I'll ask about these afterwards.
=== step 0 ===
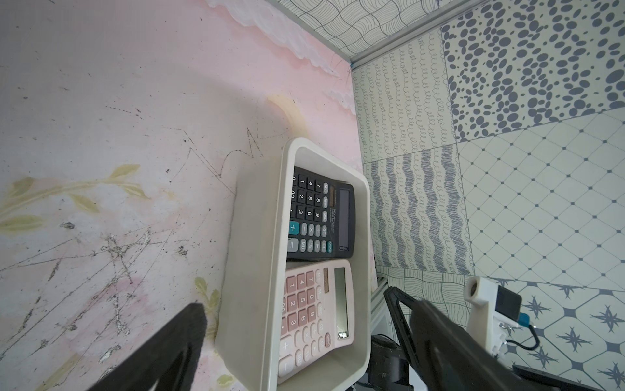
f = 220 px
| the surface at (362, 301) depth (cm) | 37 |
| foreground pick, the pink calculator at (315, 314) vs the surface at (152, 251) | surface at (152, 251) |
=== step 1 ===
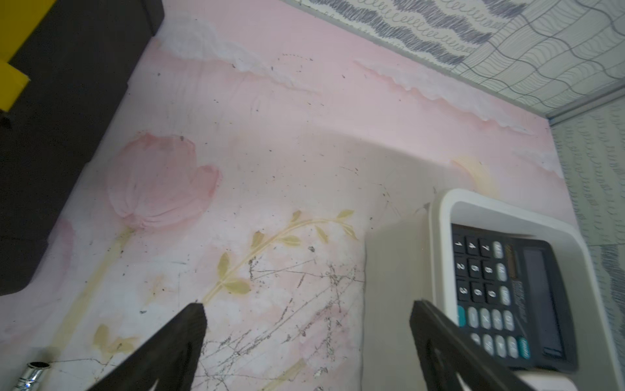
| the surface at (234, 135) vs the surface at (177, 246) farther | surface at (234, 135) |
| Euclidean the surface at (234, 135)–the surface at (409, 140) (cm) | 30 |
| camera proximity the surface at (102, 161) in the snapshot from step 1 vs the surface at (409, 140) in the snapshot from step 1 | surface at (102, 161) in the snapshot from step 1 |
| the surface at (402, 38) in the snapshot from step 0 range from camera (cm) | 69 |
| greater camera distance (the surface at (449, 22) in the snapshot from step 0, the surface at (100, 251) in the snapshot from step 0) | surface at (449, 22) in the snapshot from step 0 |
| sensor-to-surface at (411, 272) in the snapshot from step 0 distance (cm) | 73 |
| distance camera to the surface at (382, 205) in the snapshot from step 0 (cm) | 78 |
